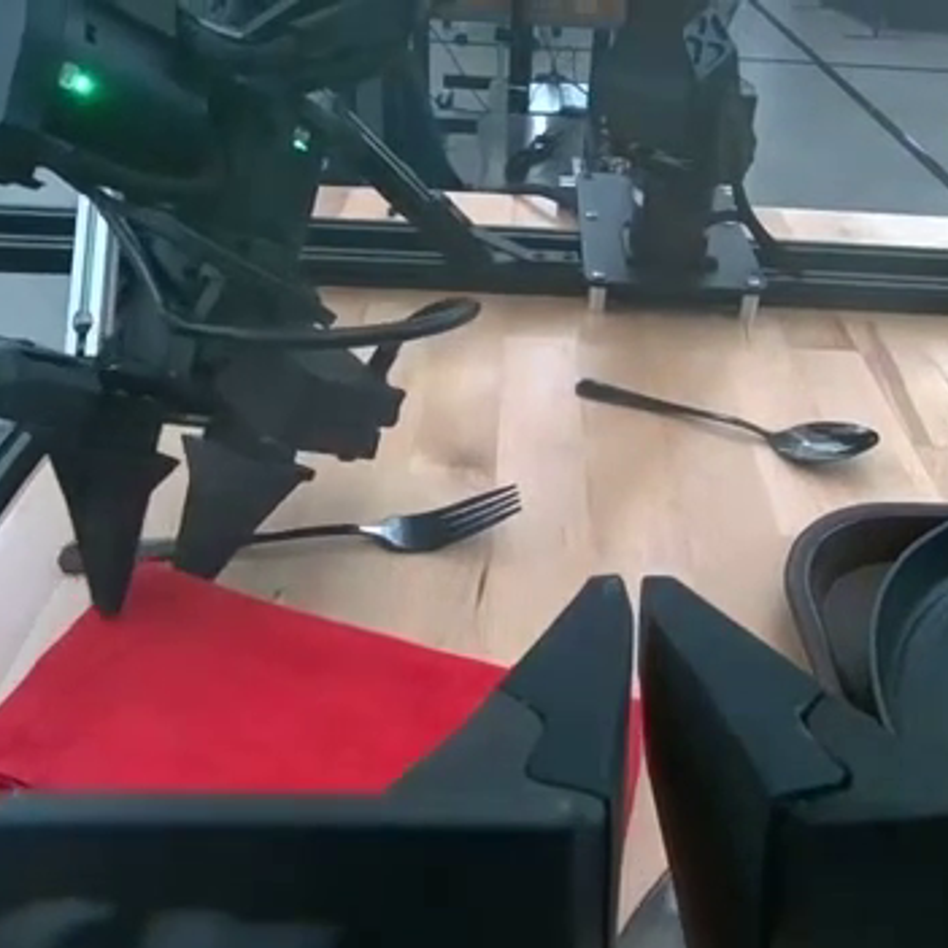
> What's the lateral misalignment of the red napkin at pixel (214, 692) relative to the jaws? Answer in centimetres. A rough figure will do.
left: 13
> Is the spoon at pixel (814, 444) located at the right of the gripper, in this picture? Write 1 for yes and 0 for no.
1
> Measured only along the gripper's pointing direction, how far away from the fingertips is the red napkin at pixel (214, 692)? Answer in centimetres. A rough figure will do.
17
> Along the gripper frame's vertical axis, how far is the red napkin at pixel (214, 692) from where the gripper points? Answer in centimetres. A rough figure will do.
down: 13
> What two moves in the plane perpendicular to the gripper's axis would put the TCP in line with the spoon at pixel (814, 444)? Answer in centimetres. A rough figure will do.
right: 13 and down: 9
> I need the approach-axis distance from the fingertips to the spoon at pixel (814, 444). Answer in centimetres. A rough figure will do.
35
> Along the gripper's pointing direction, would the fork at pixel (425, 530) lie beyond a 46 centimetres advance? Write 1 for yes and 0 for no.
0
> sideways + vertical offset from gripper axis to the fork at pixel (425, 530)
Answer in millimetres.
left: 70 and down: 109
